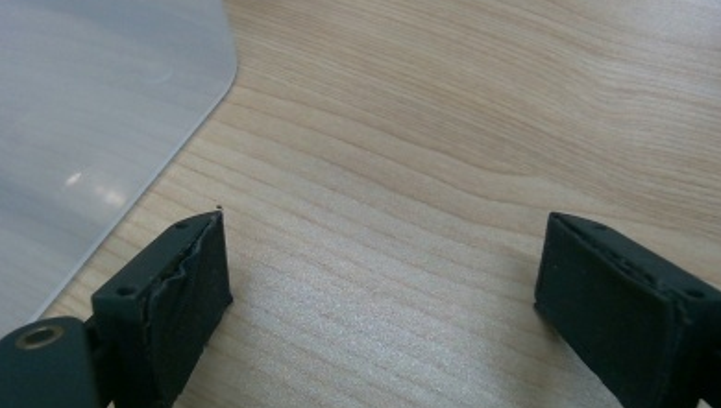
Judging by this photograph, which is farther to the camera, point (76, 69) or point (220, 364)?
point (76, 69)

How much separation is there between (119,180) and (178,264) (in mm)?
66

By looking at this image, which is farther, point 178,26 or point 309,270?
point 178,26

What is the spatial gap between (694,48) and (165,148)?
0.623 feet

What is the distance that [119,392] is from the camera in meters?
0.061

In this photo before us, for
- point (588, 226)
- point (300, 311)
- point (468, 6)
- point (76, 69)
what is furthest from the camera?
point (468, 6)

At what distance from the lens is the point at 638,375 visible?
6.5 centimetres

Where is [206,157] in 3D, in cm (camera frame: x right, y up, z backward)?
(-4.8, 1.4, -12.3)

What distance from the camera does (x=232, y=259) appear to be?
107 mm

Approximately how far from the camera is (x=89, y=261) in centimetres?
10.5

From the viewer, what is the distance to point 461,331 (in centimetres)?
10.1

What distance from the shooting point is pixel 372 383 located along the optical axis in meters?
0.094

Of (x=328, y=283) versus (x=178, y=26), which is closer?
(x=328, y=283)

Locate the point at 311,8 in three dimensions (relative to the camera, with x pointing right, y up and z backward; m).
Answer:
(-0.019, 0.078, -0.159)

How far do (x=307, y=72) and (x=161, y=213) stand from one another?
0.225 ft

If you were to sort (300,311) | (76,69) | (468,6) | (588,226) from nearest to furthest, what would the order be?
1. (588,226)
2. (300,311)
3. (76,69)
4. (468,6)

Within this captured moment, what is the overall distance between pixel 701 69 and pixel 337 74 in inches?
5.09

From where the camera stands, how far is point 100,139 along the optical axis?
124mm

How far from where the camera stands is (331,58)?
0.477ft

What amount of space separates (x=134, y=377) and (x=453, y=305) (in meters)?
0.073

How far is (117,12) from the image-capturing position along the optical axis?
0.507ft

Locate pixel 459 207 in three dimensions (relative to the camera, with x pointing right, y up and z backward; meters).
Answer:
(0.029, -0.001, -0.118)

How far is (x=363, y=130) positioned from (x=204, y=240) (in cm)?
6.9
